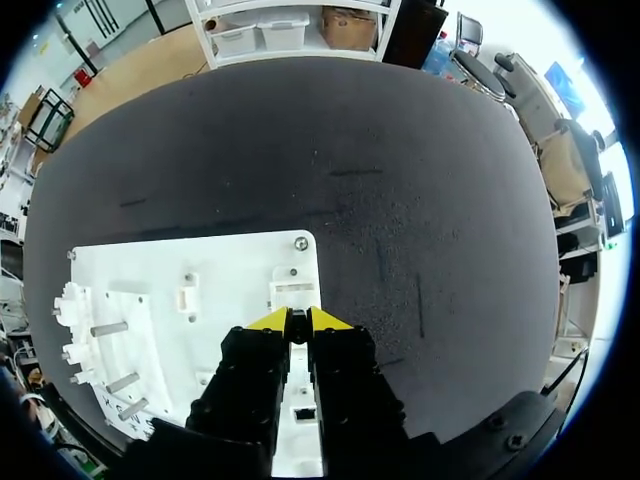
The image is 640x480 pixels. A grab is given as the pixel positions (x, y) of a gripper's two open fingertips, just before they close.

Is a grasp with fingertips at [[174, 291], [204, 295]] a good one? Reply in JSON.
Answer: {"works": true}

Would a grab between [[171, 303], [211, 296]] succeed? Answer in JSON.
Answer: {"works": true}

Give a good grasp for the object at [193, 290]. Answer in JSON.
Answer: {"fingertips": [[171, 298], [209, 301]]}

